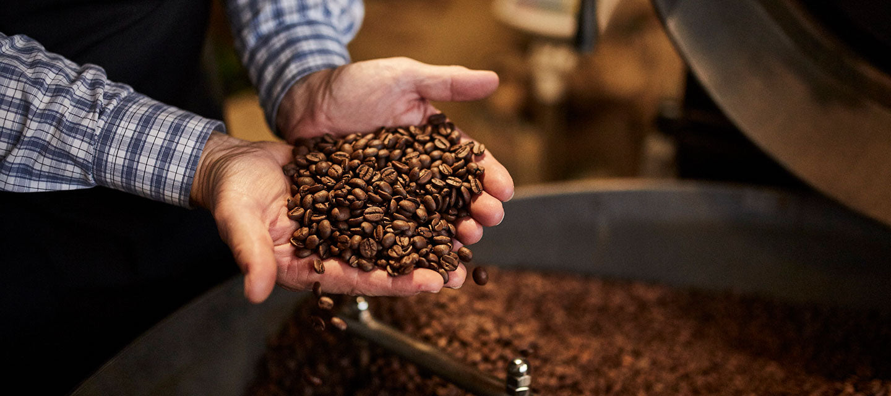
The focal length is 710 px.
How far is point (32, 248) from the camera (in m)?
0.477
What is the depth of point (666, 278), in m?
0.627
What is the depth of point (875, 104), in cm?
52.8
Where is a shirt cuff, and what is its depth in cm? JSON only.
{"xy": [151, 149], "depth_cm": 43.9}
